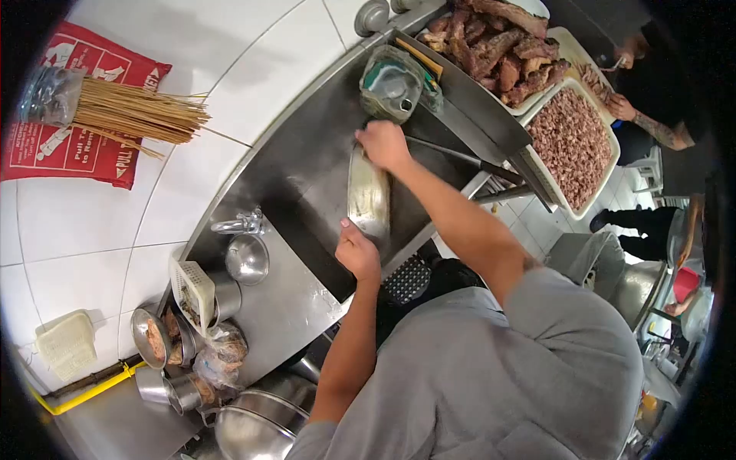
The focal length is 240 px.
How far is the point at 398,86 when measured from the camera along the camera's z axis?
1.479ft

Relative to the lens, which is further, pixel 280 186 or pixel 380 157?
pixel 280 186

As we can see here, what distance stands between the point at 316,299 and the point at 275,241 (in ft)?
0.63

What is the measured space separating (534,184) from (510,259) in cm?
33.4

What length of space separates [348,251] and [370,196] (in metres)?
0.11

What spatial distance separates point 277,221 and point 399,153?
0.47 metres

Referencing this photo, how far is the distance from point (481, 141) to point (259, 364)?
920 mm

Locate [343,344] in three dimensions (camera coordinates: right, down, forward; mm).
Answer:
(-27, 194, 378)

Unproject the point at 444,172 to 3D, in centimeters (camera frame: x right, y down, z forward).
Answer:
(27.2, -18.8, 70.5)

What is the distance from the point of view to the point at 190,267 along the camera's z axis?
1.598 ft

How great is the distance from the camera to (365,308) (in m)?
0.41

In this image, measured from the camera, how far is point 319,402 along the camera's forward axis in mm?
319

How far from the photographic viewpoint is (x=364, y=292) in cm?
42.2

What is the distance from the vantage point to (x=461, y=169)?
69.1 centimetres

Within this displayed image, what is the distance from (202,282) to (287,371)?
1.571ft

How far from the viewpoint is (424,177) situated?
38.6cm

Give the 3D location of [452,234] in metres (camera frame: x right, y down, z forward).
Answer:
(0.148, 0.004, 0.353)

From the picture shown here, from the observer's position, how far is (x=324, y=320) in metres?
0.60

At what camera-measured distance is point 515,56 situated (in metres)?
0.33
